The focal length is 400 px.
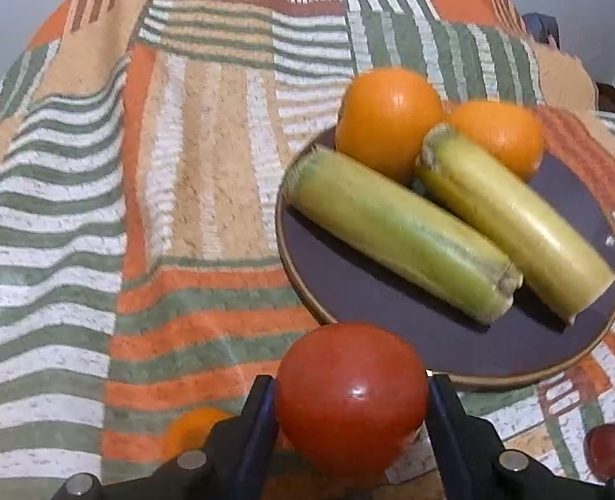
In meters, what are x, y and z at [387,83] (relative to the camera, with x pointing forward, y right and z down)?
(0.182, 0.038, -0.084)

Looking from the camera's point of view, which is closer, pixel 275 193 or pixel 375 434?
pixel 375 434

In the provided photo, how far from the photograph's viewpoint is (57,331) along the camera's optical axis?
159 mm

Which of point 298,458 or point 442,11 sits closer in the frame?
point 298,458

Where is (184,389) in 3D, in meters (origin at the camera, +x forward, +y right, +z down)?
(0.151, -0.052, 0.056)

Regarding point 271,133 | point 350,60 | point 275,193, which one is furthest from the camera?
point 350,60

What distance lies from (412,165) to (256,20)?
0.805 feet

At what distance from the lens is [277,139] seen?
25.1cm

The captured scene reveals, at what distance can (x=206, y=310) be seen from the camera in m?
0.16

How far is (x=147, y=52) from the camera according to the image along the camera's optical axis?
24.9 cm

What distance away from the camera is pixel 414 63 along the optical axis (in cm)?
34.6

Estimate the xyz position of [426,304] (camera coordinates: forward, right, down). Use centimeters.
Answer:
(16.5, 5.1, 2.3)

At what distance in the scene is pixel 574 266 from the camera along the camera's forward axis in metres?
0.14

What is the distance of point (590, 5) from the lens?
1151 mm

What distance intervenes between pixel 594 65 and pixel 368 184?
84.07 inches

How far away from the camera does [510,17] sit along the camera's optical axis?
464mm

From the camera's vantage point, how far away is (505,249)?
15.8 centimetres

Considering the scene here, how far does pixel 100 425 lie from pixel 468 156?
0.20 meters

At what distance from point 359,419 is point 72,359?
5.31 inches

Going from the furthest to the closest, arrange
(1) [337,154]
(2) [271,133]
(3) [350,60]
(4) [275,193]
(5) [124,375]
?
(3) [350,60], (2) [271,133], (4) [275,193], (1) [337,154], (5) [124,375]

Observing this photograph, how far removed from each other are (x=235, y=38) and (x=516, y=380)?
0.33 meters

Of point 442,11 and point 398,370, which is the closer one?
point 398,370

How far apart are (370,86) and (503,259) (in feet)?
0.34
